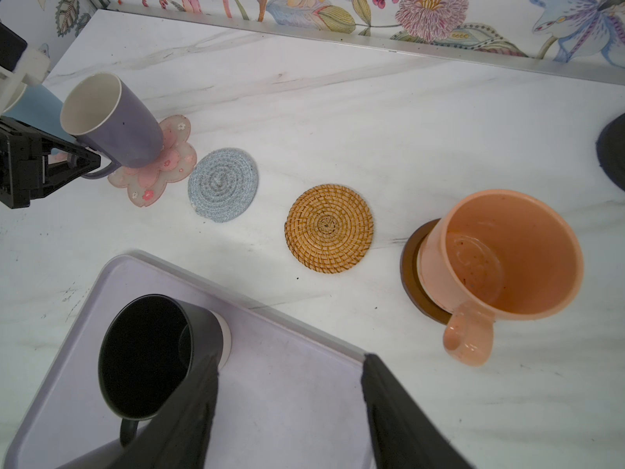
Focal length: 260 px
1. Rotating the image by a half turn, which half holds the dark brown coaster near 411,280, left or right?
left
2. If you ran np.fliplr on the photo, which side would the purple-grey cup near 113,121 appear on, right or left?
right
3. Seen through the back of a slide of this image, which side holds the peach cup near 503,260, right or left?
left
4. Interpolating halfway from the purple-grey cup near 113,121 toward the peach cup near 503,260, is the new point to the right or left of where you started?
right
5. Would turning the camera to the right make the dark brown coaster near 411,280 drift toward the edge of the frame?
no
